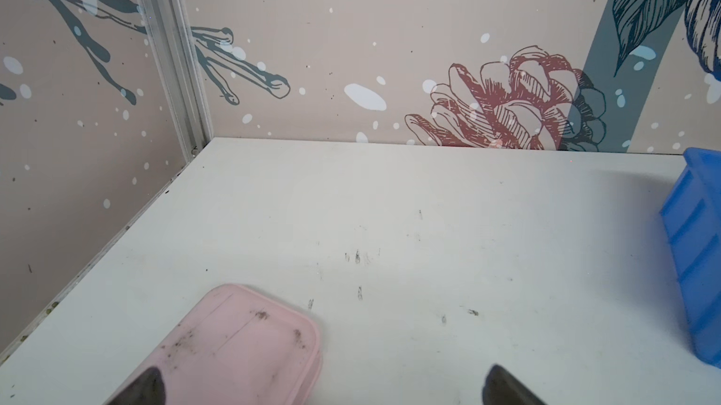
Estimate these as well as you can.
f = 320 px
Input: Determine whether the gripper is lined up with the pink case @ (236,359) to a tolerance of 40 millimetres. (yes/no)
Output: No.
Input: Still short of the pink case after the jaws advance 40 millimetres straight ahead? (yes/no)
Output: Yes.
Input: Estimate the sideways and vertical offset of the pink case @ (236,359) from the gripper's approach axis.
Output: Left: 48 millimetres / down: 68 millimetres.
